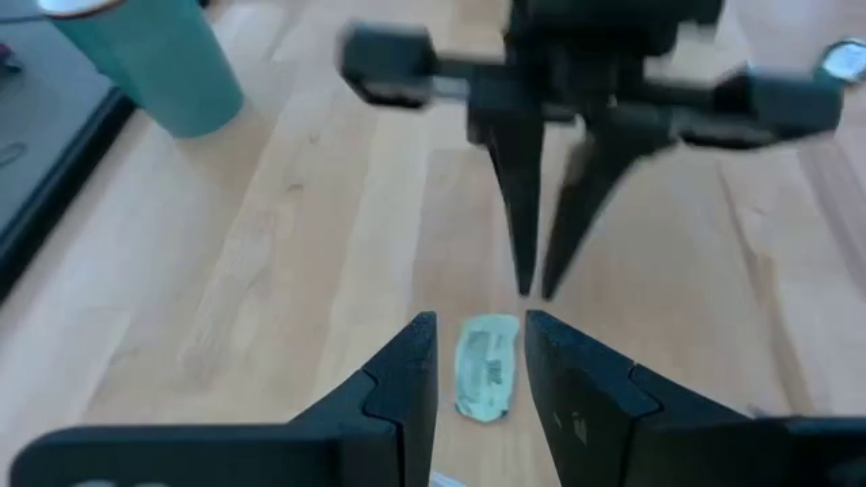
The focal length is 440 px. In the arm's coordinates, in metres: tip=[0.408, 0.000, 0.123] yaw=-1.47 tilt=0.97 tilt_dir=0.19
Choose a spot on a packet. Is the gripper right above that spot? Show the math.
Packet: at (489, 365)
Spot straight below the gripper: (493, 434)
Offset right in the image ≈ 0.001 m
Offset up in the image ≈ 0.033 m
Image right, in the arm's axes = (cos(yaw), sin(yaw)) = (cos(-1.47), sin(-1.47)) = (0.101, -0.995)
Image up, in the arm's axes = (-sin(yaw), cos(yaw)) = (0.995, 0.101)
Move = offset right × image right + offset up × image up = 0.001 × (0.101, -0.995) + 0.033 × (0.995, 0.101) = (0.033, 0.002) m
Target = tip + move = (0.408, 0.000) + (0.033, 0.002) = (0.441, 0.002) m
Distance to move = √(0.033² + 0.002²) = 0.033 m
Lined up (within 0.02 m)? 0.033 ≥ 0.02, so no
